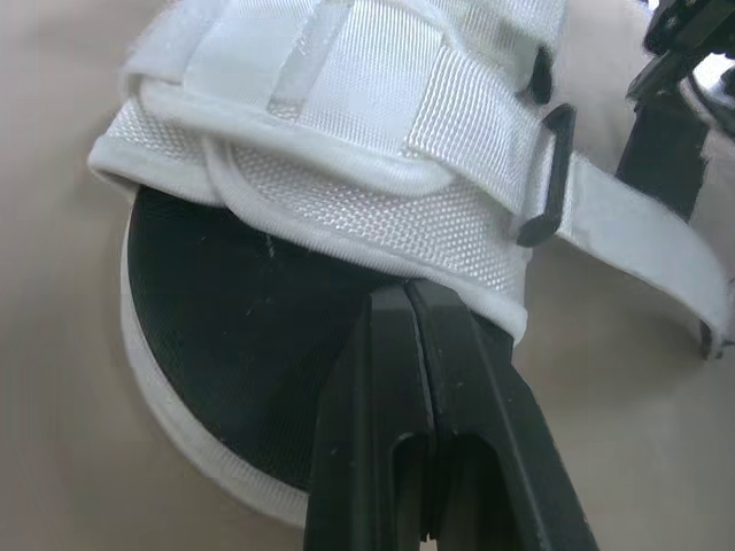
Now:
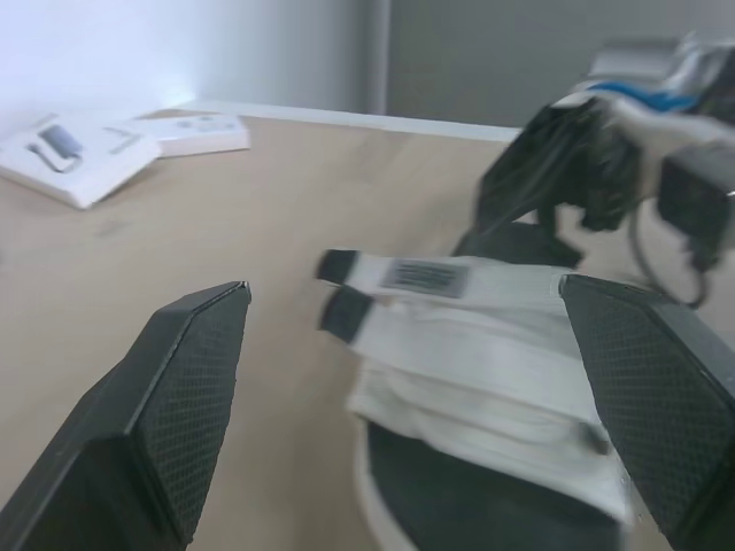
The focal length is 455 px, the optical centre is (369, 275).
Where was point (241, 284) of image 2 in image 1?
moved
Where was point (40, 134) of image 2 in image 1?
out of view
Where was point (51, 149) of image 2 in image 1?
out of view
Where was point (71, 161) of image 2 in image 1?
out of view
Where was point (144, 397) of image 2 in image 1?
on the gripper
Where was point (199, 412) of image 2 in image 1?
on the gripper
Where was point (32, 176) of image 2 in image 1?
out of view
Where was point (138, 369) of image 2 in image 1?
on the gripper
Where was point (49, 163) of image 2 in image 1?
out of view
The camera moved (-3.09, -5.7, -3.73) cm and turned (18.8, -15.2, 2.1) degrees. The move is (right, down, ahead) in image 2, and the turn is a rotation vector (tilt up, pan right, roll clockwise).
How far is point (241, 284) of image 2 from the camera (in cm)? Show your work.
Match in image 1: it moved, so can't triangulate
Estimated depth ≈ 10.0 cm
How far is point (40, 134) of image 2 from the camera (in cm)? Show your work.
Match in image 1: out of view, so can't triangulate
Estimated depth ≈ 45.4 cm
